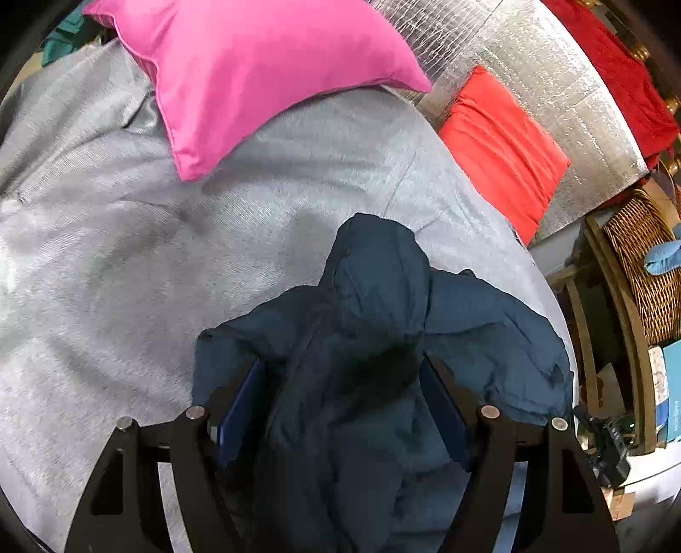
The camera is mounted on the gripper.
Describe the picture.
A dark navy padded garment lies on a grey-covered bed with colourful pillows, with black gripper fingers in the foreground.
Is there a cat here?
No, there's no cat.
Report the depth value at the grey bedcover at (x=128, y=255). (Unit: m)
0.128m
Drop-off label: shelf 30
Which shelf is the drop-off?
The drop-off is shelf 30.
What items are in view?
There is a dark navy padded garment, pillows, a grey cover, a wicker basket and black gripper fingers.
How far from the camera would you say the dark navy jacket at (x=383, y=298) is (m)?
0.125m
